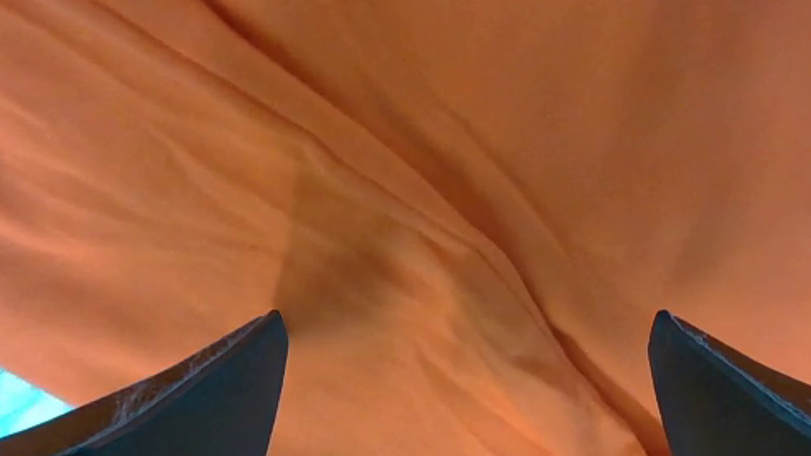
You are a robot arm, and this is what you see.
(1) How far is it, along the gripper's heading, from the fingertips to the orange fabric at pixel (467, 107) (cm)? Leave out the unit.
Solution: 3.0
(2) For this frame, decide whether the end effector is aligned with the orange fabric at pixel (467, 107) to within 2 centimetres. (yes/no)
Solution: no
